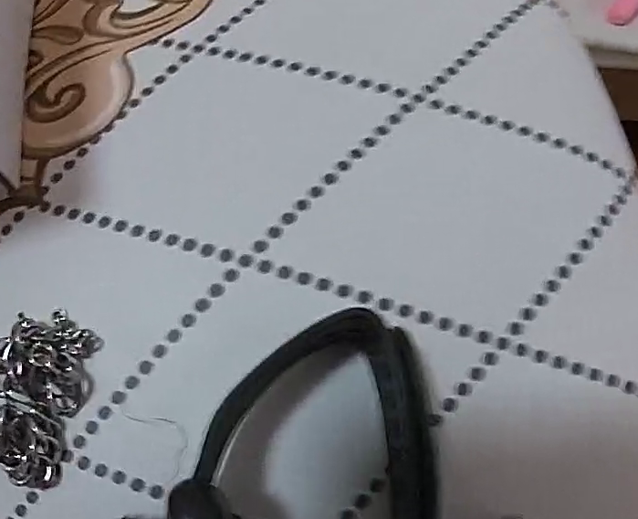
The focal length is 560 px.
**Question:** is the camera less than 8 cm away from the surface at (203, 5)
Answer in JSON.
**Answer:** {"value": false}

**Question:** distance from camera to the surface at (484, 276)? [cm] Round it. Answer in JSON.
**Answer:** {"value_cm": 13}

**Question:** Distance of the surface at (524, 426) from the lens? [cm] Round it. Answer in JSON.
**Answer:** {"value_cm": 12}

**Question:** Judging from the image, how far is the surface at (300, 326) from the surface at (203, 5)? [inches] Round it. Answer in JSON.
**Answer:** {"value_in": 4}

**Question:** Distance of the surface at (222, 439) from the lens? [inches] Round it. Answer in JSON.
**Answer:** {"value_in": 5}

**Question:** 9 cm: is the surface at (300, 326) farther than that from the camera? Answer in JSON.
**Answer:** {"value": true}

